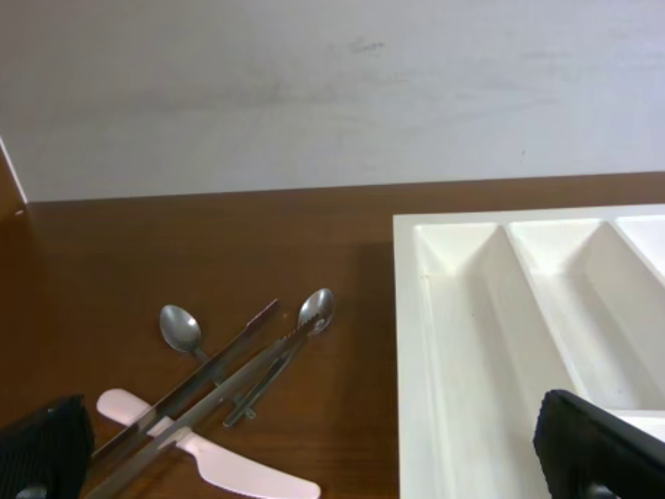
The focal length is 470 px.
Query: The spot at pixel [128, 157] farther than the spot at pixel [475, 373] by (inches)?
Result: 11.7 inches
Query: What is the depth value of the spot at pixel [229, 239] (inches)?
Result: 20.5 inches
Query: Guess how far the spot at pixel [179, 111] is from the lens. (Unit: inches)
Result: 23.0 inches
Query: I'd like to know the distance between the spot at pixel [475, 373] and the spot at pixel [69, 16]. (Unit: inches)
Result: 23.2 inches
